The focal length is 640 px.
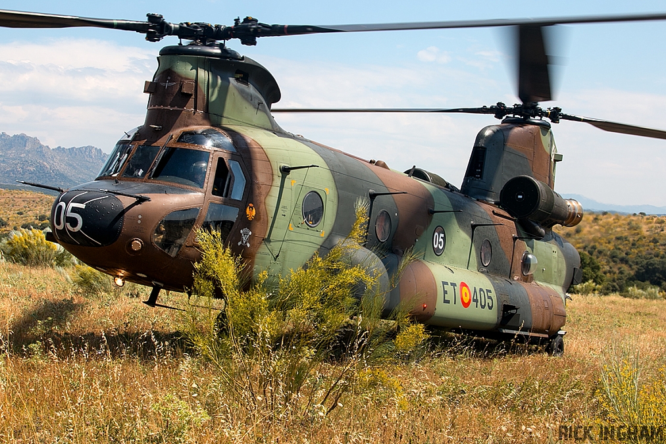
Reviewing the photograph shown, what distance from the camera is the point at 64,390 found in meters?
5.71

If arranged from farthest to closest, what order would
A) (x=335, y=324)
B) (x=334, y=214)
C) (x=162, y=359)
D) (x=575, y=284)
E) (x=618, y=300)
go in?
1. (x=618, y=300)
2. (x=575, y=284)
3. (x=334, y=214)
4. (x=162, y=359)
5. (x=335, y=324)

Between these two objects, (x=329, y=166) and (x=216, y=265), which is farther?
(x=329, y=166)

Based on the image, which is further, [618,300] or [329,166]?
[618,300]

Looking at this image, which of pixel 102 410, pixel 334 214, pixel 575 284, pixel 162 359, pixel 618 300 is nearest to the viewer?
pixel 102 410

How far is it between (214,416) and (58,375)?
184 cm

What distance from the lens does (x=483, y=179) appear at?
1345 centimetres

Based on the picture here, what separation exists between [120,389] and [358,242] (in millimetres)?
2765

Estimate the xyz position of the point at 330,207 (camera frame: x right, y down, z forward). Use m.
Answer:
(-0.03, -0.20, 8.95)

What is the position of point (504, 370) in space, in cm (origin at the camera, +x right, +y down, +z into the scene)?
(255, 220, 953)

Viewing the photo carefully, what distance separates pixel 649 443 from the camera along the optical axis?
5846 millimetres

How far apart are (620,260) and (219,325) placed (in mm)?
40607

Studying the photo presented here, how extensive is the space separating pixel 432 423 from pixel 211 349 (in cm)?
227

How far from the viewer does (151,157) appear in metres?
7.85

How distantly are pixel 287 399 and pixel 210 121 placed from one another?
4.17m

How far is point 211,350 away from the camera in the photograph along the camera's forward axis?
18.7ft

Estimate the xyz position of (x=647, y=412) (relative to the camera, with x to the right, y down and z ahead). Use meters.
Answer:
(3.00, 1.81, 6.11)

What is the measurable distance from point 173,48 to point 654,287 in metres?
31.0

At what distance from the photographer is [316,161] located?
29.3ft

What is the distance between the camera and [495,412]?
680cm

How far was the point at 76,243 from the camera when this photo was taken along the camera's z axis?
708 centimetres

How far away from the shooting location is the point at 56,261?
17219 millimetres
